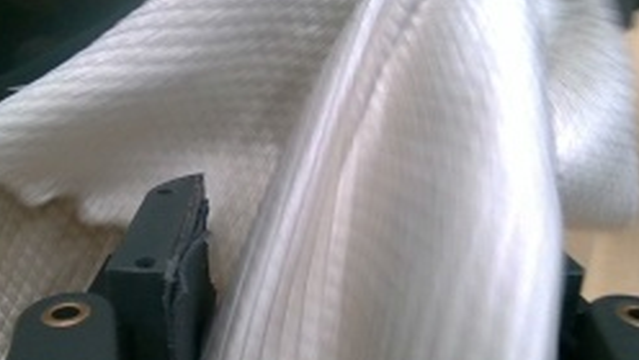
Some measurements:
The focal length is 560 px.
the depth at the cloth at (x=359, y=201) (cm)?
8.0 cm
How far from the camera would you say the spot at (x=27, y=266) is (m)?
0.102 m
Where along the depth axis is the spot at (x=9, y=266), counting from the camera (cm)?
10.2 cm
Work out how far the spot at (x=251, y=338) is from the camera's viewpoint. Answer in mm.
78 mm
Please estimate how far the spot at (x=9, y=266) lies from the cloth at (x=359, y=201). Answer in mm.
71 mm
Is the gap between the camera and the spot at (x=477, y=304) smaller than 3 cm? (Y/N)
N
